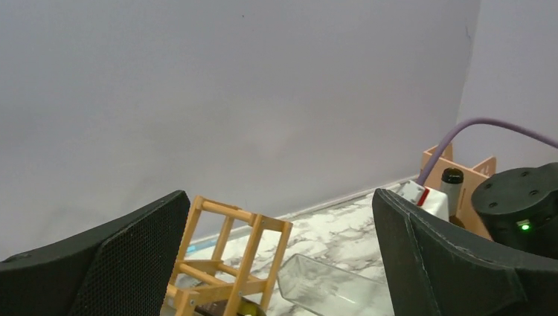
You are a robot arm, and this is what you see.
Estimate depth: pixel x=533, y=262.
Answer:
About 6.6 cm.
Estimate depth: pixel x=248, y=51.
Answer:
About 65.0 cm.
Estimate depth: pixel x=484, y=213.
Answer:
About 23.4 cm.
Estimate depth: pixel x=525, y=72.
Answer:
About 73.9 cm.
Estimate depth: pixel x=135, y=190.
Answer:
About 69.9 cm.
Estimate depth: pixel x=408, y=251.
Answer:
About 10.5 cm.
